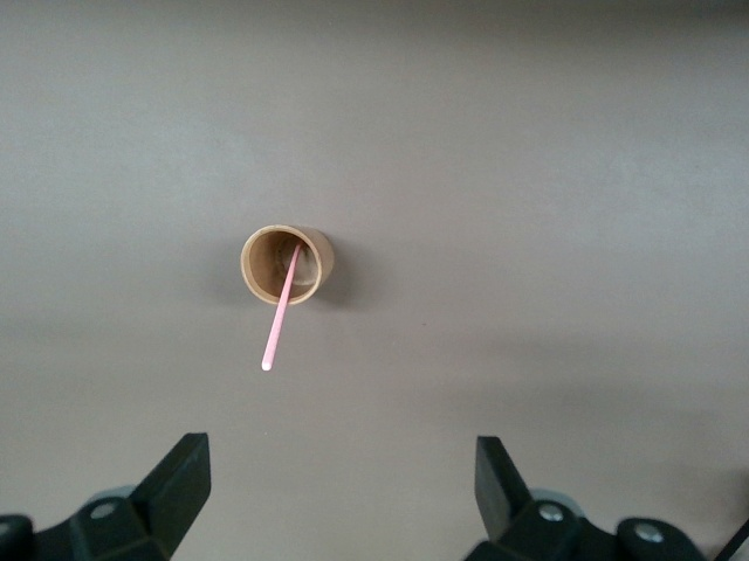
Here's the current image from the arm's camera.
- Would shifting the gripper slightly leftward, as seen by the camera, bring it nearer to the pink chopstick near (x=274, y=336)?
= yes
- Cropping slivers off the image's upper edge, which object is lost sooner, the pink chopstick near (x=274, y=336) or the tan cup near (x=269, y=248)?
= the tan cup
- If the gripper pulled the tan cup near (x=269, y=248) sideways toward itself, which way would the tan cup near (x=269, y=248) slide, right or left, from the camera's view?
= right
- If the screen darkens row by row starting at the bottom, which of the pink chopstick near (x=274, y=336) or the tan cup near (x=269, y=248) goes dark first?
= the pink chopstick
